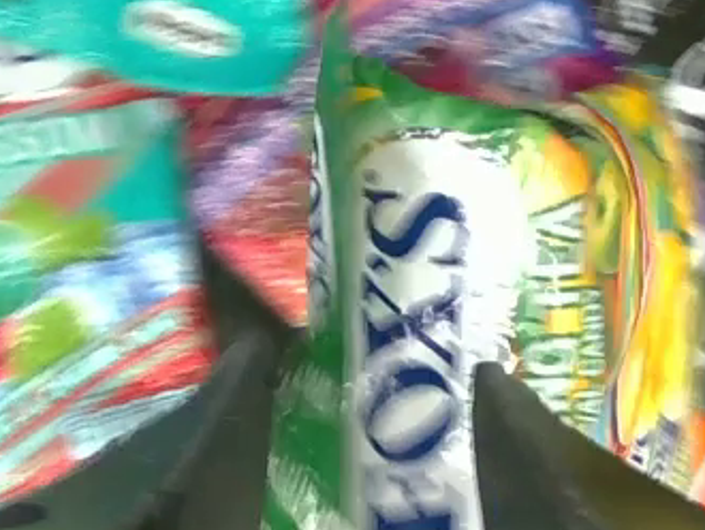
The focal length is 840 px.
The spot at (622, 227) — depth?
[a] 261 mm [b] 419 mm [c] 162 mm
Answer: [c]
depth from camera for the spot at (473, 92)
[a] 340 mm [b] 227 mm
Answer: [b]
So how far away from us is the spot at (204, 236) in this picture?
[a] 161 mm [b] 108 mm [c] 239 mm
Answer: [c]
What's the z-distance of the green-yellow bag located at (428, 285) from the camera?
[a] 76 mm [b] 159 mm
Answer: [b]
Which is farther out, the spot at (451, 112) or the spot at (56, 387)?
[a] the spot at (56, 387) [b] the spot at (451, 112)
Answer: [a]
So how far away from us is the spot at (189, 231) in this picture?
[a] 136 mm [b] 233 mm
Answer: [b]
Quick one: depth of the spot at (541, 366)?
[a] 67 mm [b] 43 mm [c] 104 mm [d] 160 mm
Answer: [d]
